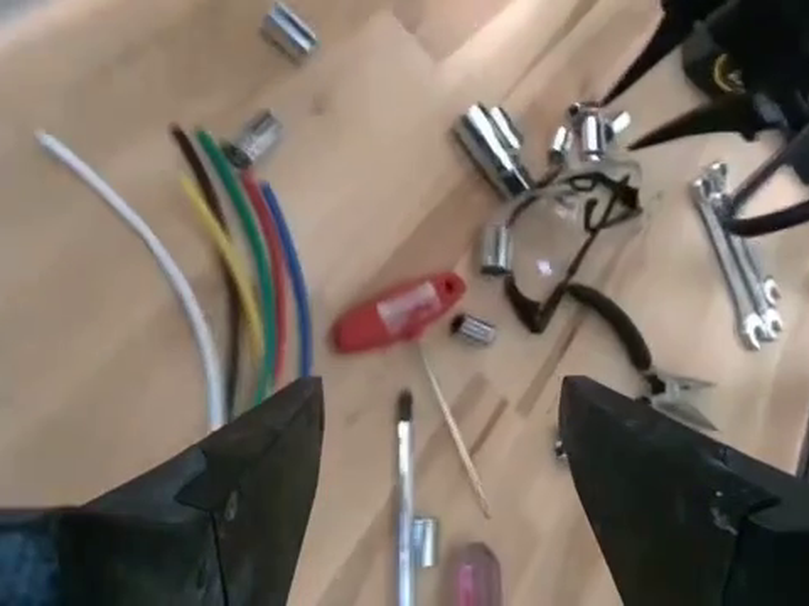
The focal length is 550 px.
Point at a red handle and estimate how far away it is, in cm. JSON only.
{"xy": [393, 317], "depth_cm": 25.7}
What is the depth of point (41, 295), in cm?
20.3
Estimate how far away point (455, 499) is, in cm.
27.1
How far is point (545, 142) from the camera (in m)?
0.361
